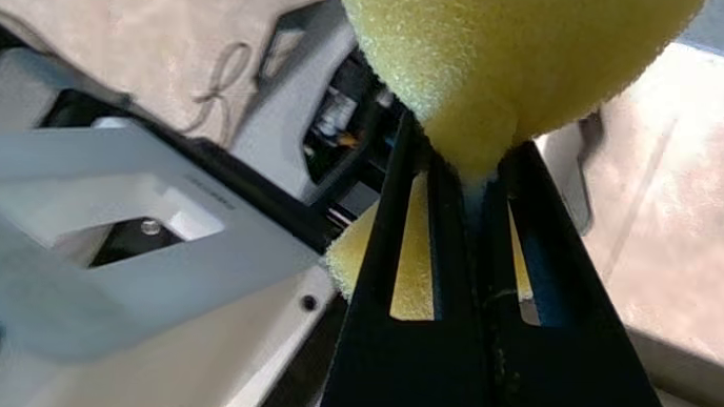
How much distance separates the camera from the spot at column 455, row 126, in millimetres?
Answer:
About 99 millimetres from the camera.
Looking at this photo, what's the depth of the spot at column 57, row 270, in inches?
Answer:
Somewhere near 10.7 inches.
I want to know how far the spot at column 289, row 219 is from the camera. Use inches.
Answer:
That's 19.3 inches.
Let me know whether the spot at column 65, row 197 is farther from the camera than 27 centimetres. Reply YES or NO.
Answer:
YES.
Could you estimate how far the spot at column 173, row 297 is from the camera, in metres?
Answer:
0.306 metres or so.
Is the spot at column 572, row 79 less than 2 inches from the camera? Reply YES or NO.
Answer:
NO.
